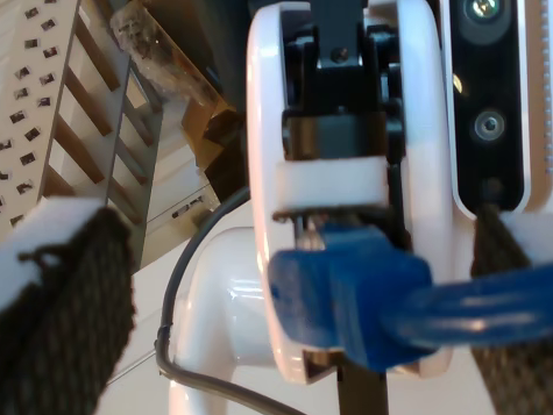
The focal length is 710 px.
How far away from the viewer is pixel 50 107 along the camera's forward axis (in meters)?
3.74

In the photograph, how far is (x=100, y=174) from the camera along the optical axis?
4738 millimetres

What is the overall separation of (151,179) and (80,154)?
0.94 meters

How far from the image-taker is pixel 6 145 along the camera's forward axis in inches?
145.34

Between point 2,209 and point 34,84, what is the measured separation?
65.8 centimetres

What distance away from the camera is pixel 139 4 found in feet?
11.28

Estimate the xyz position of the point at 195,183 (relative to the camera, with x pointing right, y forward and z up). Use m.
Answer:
(-0.622, 5.481, 0.187)

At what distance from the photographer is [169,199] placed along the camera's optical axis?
5.46 metres

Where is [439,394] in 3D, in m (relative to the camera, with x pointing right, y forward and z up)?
(0.344, 1.478, -0.396)

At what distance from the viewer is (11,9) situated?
12.453 feet

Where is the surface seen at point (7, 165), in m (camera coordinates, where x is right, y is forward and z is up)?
(-1.351, 3.694, 0.210)

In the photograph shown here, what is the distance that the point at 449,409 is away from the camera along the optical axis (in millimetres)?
1461

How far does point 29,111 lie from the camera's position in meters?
3.72

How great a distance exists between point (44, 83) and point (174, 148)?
1.71m

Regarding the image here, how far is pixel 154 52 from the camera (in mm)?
3644
